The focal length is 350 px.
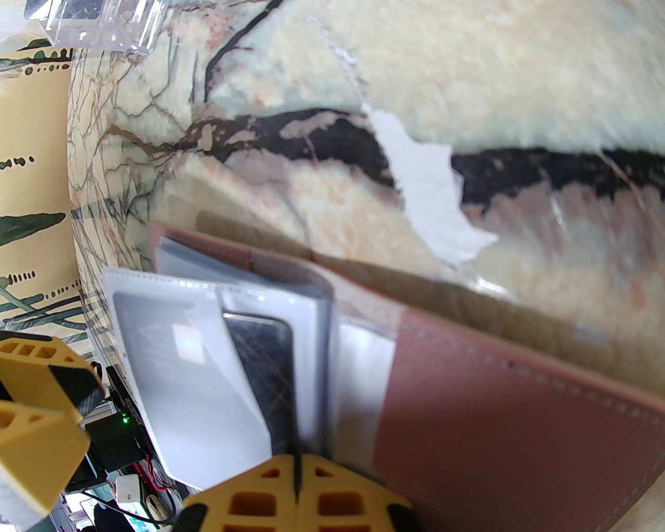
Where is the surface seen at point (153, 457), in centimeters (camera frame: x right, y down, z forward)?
(-15.4, 19.8, 30.1)

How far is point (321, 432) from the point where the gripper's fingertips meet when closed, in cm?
1.4

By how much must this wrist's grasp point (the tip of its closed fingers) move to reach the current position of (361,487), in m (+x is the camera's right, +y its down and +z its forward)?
(0.011, 0.000, -0.025)

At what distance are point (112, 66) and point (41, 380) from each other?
0.185 metres

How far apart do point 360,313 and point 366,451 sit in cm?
3.3

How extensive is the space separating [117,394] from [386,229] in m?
0.416

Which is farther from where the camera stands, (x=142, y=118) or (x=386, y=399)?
(x=142, y=118)

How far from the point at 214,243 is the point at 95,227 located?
0.737 ft

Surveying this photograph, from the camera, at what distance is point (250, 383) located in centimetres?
8.0

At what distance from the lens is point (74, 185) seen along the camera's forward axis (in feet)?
1.109

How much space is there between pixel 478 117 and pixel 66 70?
58.5 centimetres

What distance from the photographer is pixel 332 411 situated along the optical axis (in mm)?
75

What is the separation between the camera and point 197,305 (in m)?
0.077

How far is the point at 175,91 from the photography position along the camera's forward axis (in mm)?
108

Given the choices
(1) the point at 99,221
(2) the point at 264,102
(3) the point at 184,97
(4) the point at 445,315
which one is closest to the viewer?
(4) the point at 445,315

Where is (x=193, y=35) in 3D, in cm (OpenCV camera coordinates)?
(-3.6, -7.9, 9.4)

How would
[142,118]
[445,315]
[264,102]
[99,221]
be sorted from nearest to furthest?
[445,315] < [264,102] < [142,118] < [99,221]

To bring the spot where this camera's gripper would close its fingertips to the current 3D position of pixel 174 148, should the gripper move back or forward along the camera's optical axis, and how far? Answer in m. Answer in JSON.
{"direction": "forward", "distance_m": 0.026}

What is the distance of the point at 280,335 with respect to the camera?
7.3 cm

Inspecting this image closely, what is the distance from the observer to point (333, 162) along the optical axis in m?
0.066

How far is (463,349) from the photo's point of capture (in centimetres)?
4.9

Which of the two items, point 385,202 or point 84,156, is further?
point 84,156

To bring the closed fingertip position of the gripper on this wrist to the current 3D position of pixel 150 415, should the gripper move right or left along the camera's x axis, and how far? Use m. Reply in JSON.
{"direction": "left", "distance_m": 0.052}

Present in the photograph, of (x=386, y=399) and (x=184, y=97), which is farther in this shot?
(x=184, y=97)

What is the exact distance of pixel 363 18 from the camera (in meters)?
0.052

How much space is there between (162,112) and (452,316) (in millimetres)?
123

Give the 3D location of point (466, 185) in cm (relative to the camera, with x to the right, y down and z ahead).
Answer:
(2.6, -1.3, 4.8)
